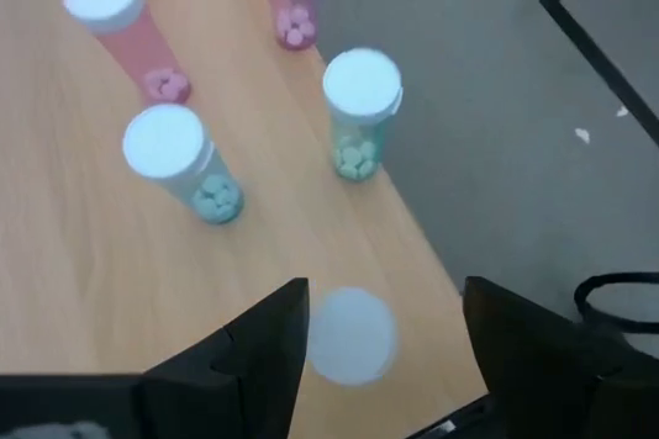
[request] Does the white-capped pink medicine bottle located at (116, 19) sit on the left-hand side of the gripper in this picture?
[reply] Yes.
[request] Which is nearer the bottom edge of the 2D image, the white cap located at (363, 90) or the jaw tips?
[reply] The jaw tips are closer to the bottom edge than the white cap located at (363, 90).
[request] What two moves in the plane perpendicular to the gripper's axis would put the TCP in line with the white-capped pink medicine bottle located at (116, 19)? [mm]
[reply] Shift 93 millimetres left and 75 millimetres up.
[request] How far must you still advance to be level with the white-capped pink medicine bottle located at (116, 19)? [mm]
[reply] Roughly 63 millimetres.
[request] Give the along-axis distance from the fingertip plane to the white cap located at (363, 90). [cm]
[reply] About 4.4 centimetres, forward only.
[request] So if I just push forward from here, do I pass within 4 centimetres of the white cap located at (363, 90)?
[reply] No.
